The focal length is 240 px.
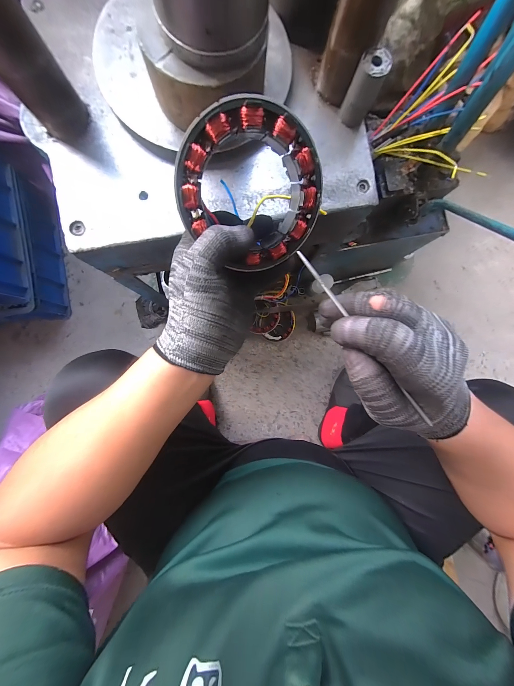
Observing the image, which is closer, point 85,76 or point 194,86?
point 194,86

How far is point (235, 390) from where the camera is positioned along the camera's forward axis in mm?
798

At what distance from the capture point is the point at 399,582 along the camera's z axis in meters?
0.222

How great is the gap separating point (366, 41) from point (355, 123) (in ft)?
0.258

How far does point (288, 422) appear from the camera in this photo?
79.7 cm

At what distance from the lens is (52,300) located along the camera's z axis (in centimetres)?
67.7

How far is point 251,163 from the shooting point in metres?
0.360

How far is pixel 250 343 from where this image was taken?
2.621 ft

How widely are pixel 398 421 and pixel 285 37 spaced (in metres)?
0.525

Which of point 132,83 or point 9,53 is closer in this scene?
point 9,53

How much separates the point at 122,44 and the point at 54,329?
70.4 centimetres

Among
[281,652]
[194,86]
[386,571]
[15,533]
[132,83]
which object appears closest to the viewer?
[281,652]

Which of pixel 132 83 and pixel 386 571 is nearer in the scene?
pixel 386 571

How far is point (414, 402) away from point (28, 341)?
980mm

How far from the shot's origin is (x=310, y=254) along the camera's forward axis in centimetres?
63.9

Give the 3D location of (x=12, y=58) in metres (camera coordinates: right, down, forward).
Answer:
(-0.248, -0.288, 0.248)

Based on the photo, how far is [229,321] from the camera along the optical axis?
0.213m

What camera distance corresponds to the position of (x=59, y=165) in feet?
1.129

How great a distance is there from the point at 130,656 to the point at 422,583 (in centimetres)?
24.8

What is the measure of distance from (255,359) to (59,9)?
74.6 centimetres

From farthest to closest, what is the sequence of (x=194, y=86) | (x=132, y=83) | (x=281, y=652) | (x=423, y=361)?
(x=132, y=83) → (x=194, y=86) → (x=281, y=652) → (x=423, y=361)

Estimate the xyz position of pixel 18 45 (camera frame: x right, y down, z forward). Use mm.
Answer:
(-238, -296, 243)

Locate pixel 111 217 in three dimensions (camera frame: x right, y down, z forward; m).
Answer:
(-0.222, -0.191, 0.372)
